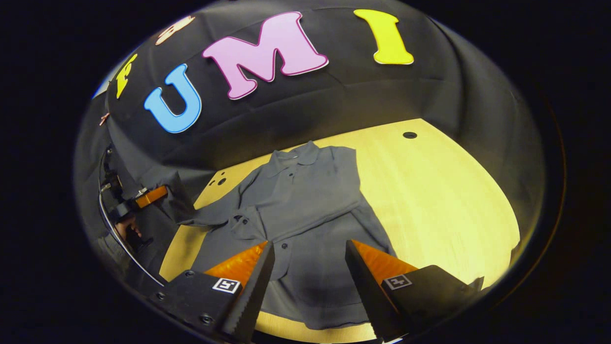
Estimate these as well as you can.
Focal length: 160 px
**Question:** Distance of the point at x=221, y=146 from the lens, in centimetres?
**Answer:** 62.4 centimetres

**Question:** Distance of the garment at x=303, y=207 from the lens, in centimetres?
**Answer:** 36.1 centimetres

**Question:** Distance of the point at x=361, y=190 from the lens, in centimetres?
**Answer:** 35.1 centimetres

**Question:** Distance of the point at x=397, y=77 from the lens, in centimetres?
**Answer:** 39.3 centimetres

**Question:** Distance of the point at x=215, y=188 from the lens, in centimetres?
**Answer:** 67.7 centimetres

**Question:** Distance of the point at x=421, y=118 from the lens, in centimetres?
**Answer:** 52.7 centimetres

